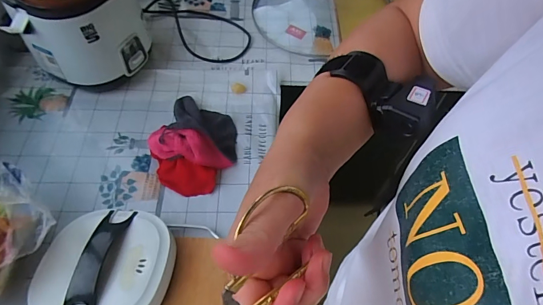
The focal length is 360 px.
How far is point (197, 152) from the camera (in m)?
0.584
